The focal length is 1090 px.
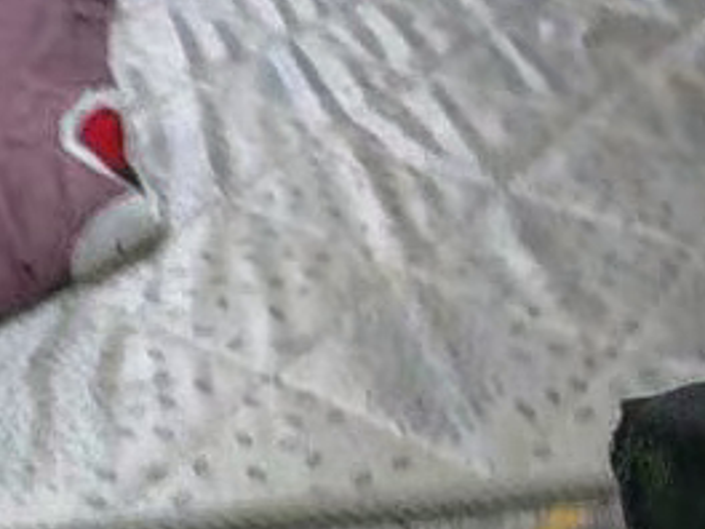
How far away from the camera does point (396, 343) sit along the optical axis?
458 mm

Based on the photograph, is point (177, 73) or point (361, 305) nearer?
point (361, 305)

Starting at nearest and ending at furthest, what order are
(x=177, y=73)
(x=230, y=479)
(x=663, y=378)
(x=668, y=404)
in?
(x=668, y=404)
(x=230, y=479)
(x=663, y=378)
(x=177, y=73)

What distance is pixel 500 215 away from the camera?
21.99 inches

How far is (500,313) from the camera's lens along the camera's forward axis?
0.485 metres

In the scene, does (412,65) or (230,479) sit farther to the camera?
(412,65)

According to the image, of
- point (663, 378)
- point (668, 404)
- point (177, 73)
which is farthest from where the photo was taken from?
point (177, 73)

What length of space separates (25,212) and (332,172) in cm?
18.4

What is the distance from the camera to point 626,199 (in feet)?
1.929

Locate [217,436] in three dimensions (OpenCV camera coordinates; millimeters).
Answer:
(-50, 63, 395)

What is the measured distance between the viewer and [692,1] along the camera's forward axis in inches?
33.45

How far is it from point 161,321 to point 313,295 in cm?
7.0

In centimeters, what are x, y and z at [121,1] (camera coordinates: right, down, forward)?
(-16.0, -18.1, 75.1)

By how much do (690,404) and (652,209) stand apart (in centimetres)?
49.7

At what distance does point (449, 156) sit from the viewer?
606 millimetres

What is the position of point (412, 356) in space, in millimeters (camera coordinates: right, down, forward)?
(24, 38, 451)

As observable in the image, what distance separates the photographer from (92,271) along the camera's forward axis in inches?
18.68

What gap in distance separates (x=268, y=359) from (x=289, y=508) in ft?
0.272

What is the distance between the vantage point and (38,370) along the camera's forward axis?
0.414 meters

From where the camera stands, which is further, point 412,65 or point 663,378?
point 412,65

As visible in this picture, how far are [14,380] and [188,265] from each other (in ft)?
0.357

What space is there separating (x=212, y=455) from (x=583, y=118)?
1.196 feet

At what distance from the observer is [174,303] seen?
0.464 metres
